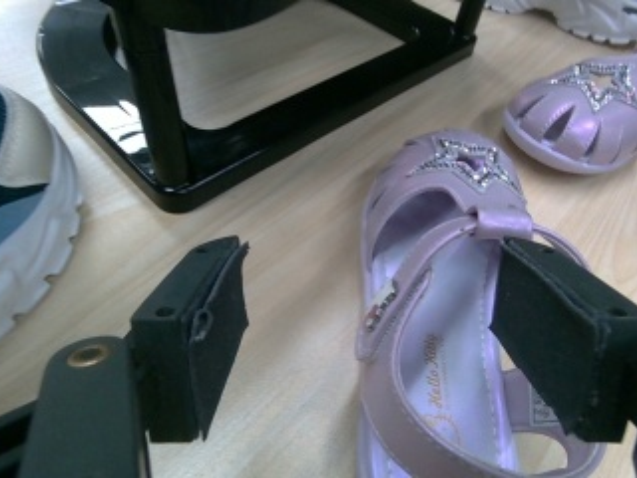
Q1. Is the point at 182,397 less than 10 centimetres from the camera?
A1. yes

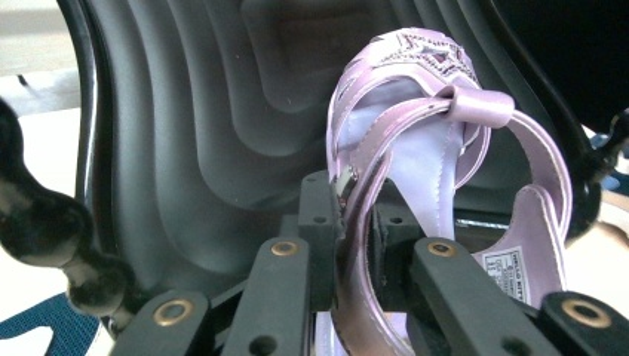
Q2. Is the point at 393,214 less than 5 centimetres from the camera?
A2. no

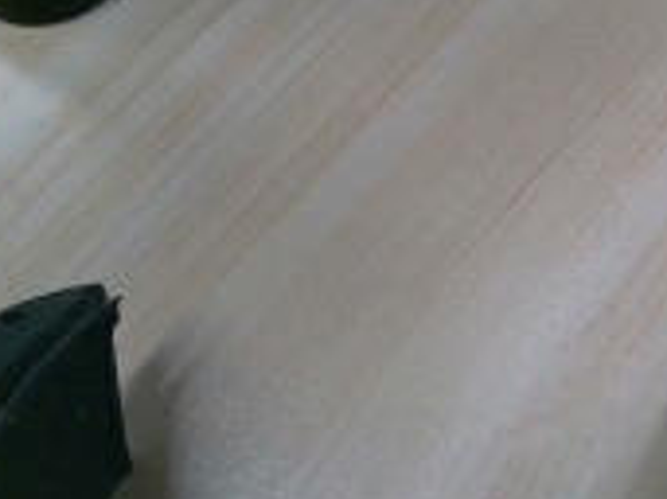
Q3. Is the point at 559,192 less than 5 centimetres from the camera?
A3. no

